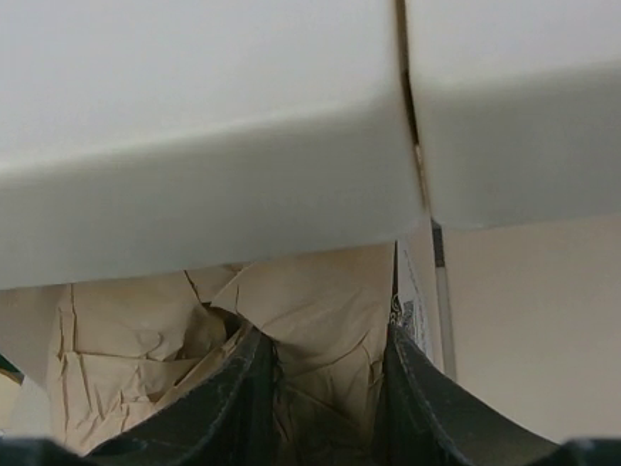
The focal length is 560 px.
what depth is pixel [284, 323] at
13.1 cm
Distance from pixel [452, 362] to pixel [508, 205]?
19.8 cm
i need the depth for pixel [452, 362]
24.6 cm
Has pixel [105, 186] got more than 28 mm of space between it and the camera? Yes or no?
yes
